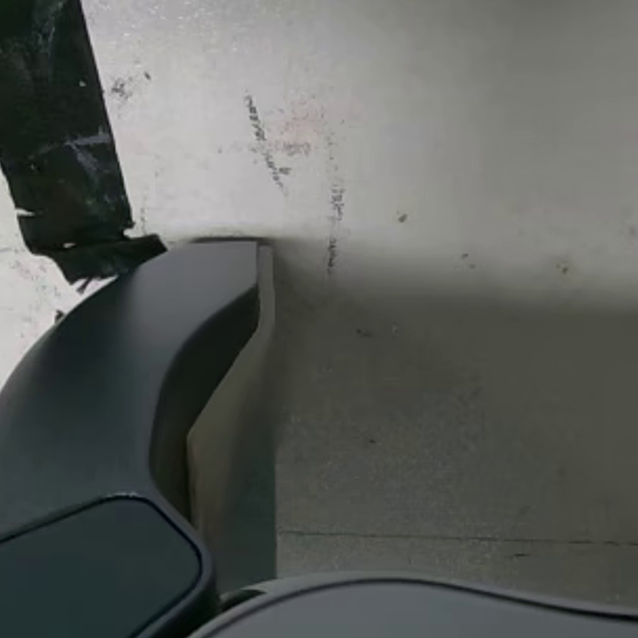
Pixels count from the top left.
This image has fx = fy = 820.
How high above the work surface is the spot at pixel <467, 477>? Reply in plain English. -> The spot at pixel <467, 477> is 0.000 meters above the work surface.
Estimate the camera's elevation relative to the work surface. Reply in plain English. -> The camera is 0.117 meters above the work surface.
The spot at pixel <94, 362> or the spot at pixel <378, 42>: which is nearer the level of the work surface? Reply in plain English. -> Of the spot at pixel <94, 362> and the spot at pixel <378, 42>, the spot at pixel <378, 42> is lower.
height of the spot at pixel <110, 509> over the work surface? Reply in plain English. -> Measured up from the work surface, the spot at pixel <110, 509> is at 0.067 meters.
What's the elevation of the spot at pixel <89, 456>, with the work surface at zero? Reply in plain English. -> Relative to the work surface, the height of the spot at pixel <89, 456> is 0.061 meters.
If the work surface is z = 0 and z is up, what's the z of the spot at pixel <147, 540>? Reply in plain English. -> Relative to the work surface, the height of the spot at pixel <147, 540> is 0.070 meters.
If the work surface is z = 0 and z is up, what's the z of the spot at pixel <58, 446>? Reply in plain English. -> The spot at pixel <58, 446> is 0.059 meters above the work surface.
